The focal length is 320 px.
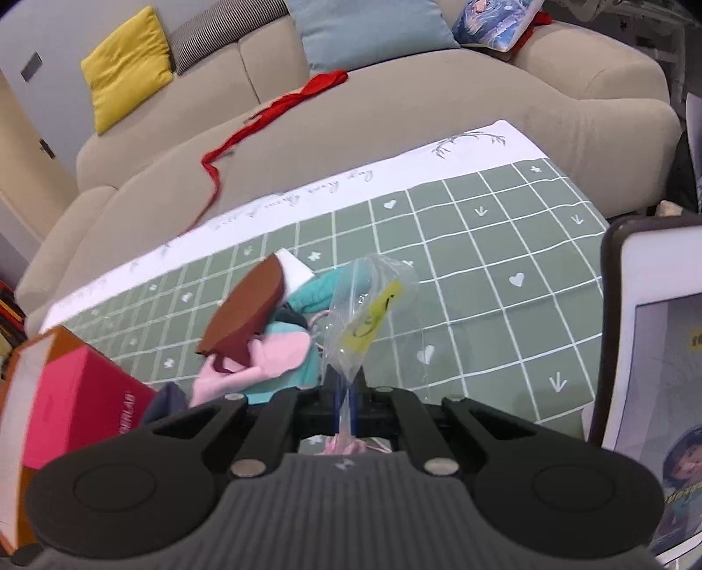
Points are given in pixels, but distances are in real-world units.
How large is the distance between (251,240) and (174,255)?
6.48 inches

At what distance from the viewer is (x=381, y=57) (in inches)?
28.31

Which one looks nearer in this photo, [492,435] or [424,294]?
[492,435]

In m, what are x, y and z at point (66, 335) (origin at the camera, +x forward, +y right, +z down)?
(0.277, -0.324, 0.047)

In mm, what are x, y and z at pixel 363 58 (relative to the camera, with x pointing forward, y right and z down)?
(721, 47, -640)

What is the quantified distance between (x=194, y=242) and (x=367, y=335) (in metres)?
0.44

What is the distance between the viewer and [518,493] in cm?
4.6

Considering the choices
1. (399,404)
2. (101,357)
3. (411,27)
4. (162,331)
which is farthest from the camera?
(411,27)

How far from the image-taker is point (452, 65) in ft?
1.96

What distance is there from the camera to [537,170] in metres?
0.32

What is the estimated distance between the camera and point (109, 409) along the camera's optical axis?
0.21 m

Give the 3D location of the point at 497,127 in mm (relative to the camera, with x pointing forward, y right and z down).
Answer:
(405, 225, -249)

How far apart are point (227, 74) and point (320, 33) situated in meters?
0.37

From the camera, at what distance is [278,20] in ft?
2.57

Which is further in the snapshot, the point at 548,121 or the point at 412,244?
the point at 548,121

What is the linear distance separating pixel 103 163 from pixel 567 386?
1.57 meters

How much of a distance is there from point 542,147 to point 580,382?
40.8 cm

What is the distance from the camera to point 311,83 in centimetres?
68.2

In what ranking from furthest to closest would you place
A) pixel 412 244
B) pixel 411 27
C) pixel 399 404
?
pixel 411 27
pixel 412 244
pixel 399 404

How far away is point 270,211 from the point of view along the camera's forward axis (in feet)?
1.46

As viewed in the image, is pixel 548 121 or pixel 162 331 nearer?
pixel 162 331

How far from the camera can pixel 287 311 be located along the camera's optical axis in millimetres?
275

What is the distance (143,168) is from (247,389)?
123.1 cm
